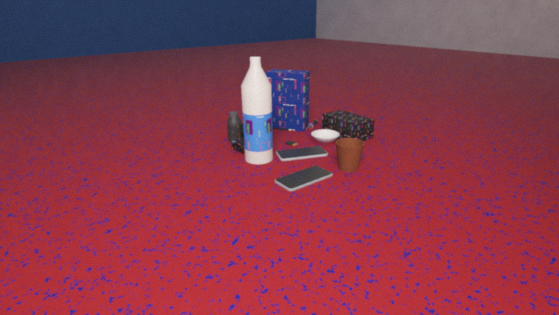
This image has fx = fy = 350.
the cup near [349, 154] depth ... 99 centimeters
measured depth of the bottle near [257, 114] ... 102 centimeters
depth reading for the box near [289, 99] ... 133 centimeters
